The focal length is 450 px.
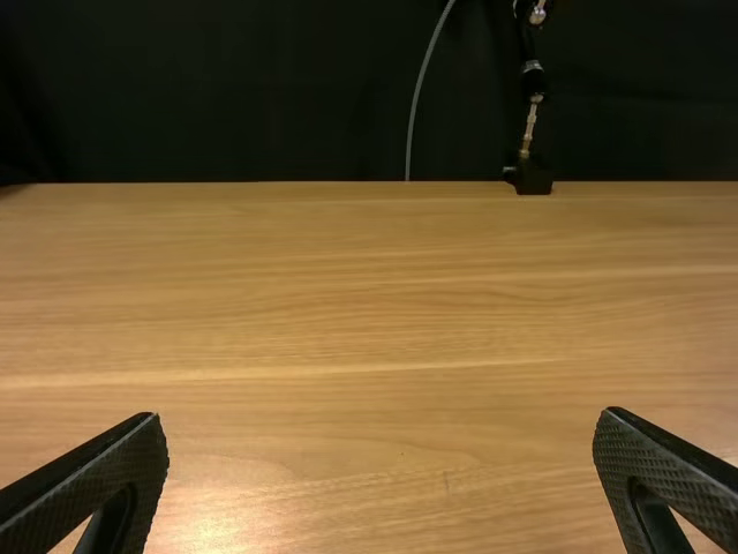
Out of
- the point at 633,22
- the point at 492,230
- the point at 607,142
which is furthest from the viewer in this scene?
the point at 607,142

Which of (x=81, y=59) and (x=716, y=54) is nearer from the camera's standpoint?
(x=81, y=59)

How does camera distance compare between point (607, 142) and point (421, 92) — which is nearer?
point (421, 92)

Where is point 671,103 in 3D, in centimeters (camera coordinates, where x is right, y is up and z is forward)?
(46.8, 26.8, 69.9)

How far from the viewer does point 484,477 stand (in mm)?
244

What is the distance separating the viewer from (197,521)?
0.218 metres

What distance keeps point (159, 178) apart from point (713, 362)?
68.8 cm

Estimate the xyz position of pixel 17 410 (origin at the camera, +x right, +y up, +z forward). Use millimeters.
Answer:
(-216, -82, 271)

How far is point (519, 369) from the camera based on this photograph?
316 mm

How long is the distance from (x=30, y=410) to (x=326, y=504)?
192mm

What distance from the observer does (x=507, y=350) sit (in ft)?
1.088

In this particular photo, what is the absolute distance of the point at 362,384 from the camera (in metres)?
0.299

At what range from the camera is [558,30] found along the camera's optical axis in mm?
640

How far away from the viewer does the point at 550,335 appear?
1.140 feet

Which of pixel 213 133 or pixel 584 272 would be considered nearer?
pixel 584 272

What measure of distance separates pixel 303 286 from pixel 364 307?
2.36 inches

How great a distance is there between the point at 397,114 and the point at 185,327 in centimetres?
45.2

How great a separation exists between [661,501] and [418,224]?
44.8 cm

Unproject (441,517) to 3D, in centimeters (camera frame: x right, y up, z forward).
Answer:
(3.4, -12.2, 22.4)

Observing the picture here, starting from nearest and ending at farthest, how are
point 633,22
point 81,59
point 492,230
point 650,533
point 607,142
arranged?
1. point 650,533
2. point 492,230
3. point 81,59
4. point 633,22
5. point 607,142

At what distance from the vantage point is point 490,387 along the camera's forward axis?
0.987ft

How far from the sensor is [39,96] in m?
0.594

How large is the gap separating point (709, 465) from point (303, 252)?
1.313 feet
